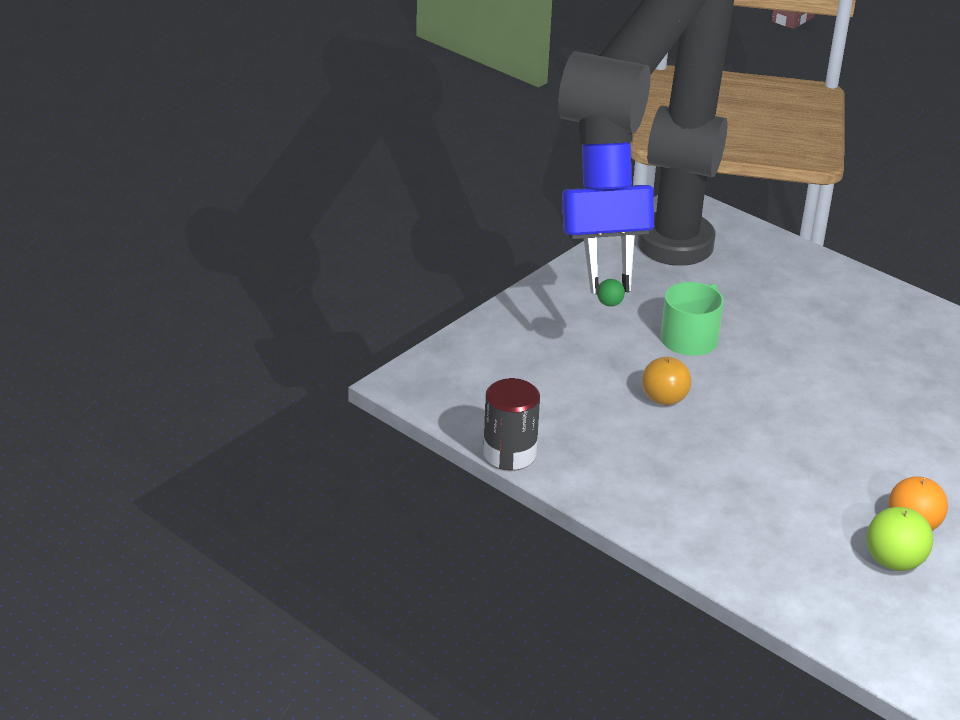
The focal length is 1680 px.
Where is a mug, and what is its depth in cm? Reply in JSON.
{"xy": [692, 318], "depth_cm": 251.0}
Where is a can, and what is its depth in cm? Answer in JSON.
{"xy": [511, 424], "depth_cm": 226.6}
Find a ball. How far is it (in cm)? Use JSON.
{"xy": [611, 292], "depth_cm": 238.1}
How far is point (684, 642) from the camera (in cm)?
297.0
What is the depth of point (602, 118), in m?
2.324
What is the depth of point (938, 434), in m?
2.413
